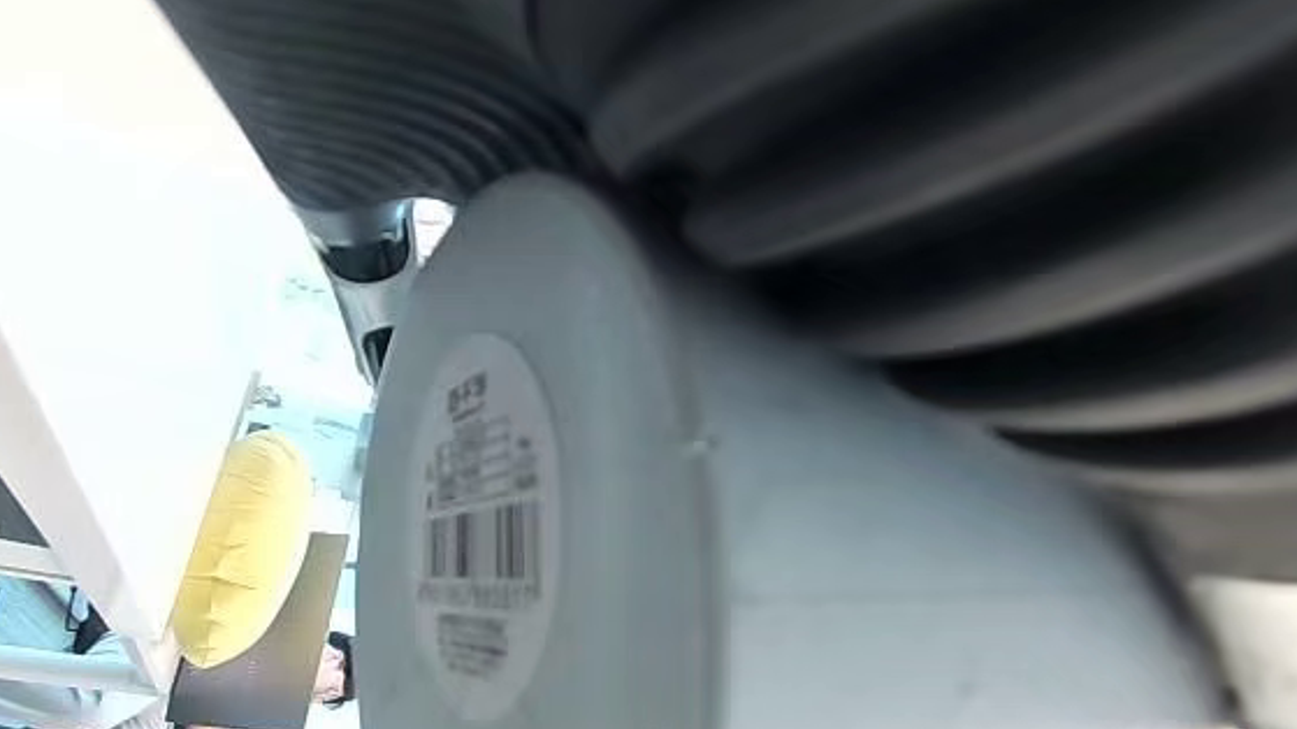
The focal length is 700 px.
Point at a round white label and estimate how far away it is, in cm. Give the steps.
Pixel: (486, 525)
Endpoints: (484, 335), (484, 720)
Span in pixels = 720 - 335 = 385 px
Real span: about 4.3 cm
Depth = focal length * real span / span in pixels = 700 * 4.3 / 385 = 7.8 cm
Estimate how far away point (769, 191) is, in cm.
5.8
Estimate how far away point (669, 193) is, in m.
0.07
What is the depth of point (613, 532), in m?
0.06
